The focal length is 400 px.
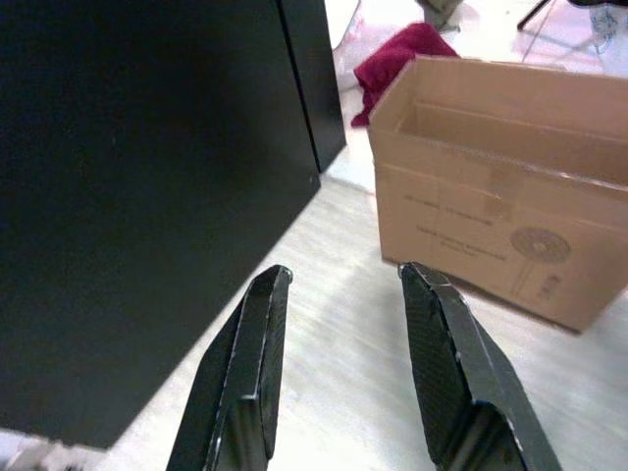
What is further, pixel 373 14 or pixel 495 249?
pixel 373 14

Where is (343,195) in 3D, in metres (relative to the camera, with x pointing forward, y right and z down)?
(1.062, 0.069, -0.098)

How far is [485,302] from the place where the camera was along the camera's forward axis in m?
0.817

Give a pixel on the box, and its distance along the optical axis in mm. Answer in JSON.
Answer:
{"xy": [499, 215], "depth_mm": 592}

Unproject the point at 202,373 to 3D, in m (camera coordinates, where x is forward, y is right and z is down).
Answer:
(0.071, -0.021, 0.025)

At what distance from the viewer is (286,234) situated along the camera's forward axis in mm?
1026

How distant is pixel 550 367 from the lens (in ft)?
2.394

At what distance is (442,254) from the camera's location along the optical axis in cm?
75.6

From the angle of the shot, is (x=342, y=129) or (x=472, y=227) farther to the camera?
(x=342, y=129)

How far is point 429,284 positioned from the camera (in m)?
0.088

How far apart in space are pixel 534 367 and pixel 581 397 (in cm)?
8.3

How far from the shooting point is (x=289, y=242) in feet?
3.300

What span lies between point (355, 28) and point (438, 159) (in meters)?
0.755

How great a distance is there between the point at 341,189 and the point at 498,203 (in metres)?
0.543

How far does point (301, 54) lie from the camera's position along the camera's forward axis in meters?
0.852

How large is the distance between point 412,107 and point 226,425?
2.476 ft

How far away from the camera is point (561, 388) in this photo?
27.95 inches
